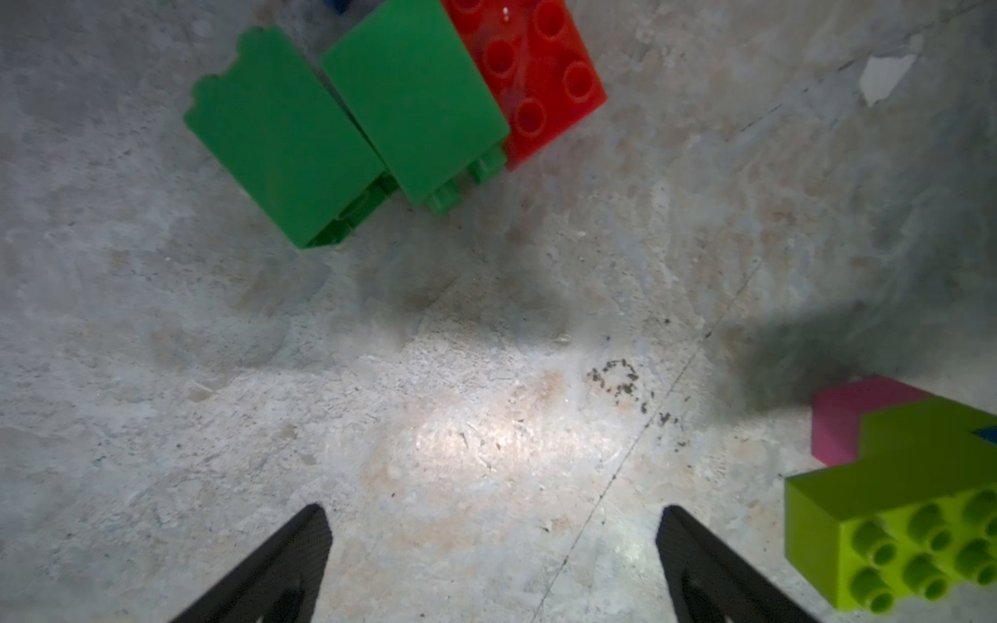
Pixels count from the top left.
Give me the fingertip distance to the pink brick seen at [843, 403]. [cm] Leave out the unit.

15.2

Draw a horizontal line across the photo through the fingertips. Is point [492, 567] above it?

no

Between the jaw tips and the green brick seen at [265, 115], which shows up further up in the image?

the green brick seen at [265, 115]

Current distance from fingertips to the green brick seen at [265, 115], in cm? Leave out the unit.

11.2

